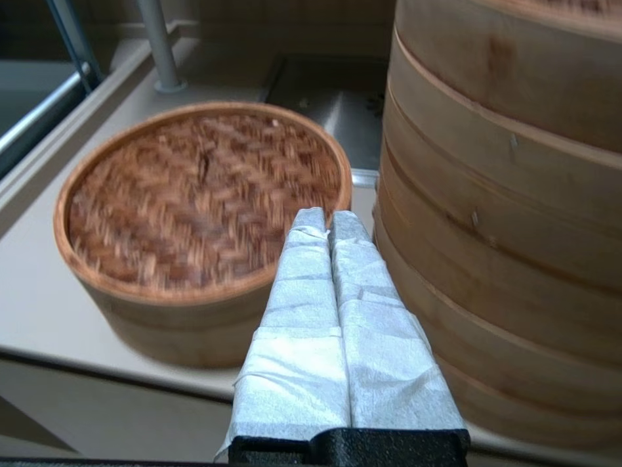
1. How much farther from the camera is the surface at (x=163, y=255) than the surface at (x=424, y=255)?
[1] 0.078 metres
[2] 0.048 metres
1
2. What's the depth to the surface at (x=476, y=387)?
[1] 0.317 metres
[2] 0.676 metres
1
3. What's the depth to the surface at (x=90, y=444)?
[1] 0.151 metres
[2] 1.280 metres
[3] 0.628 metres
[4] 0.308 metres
3
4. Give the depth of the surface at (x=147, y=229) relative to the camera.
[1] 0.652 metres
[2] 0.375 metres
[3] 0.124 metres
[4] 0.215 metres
2
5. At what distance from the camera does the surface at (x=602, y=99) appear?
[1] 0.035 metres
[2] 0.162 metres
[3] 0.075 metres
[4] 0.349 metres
2
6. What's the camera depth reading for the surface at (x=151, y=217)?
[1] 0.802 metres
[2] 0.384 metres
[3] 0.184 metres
2
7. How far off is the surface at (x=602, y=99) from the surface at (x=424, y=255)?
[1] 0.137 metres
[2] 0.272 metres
1
